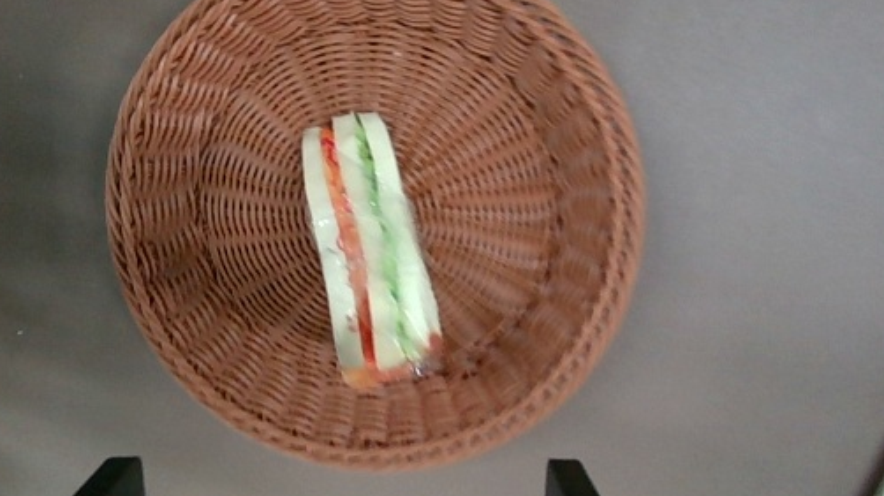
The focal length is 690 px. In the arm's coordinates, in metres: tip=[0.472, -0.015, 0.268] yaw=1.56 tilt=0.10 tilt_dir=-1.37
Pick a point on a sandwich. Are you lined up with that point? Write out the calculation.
Sandwich: at (370, 250)
Going straight down, the gripper lands at: (408, 296)
Offset right in the image: about -0.019 m
Offset up in the image: about 0.019 m
Image right, in the arm's axes = (cos(yaw), sin(yaw)) = (cos(1.56), sin(1.56)) = (0.011, 1.000)
Image up, in the arm's axes = (-sin(yaw), cos(yaw)) = (-1.000, 0.011)
Move = offset right * image right + offset up * image up = -0.019 * (0.011, 1.000) + 0.019 * (-1.000, 0.011) = (-0.019, -0.019) m
New position = tip + move = (0.472, -0.015) + (-0.019, -0.019) = (0.453, -0.034) m
Length of the move = sqrt((-0.019)^2 + (-0.019)^2) = 0.027 m
Lined up (within 0.02 m)? 0.027 >= 0.02, so no
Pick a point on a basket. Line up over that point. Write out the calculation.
Basket: at (537, 83)
Going straight down, the gripper lands at: (408, 296)
Offset right in the image: about 0.066 m
Offset up in the image: about 0.101 m
Image right, in the arm's axes = (cos(yaw), sin(yaw)) = (cos(1.56), sin(1.56)) = (0.011, 1.000)
Image up, in the arm's axes = (-sin(yaw), cos(yaw)) = (-1.000, 0.011)
Move = offset right * image right + offset up * image up = 0.066 * (0.011, 1.000) + 0.101 * (-1.000, 0.011) = (-0.100, 0.067) m
New position = tip + move = (0.472, -0.015) + (-0.100, 0.067) = (0.372, 0.052) m
Length of the move = sqrt((-0.100)^2 + 0.067^2) = 0.120 m
Lined up before moving (within 0.02 m)? 0.120 >= 0.02, so no
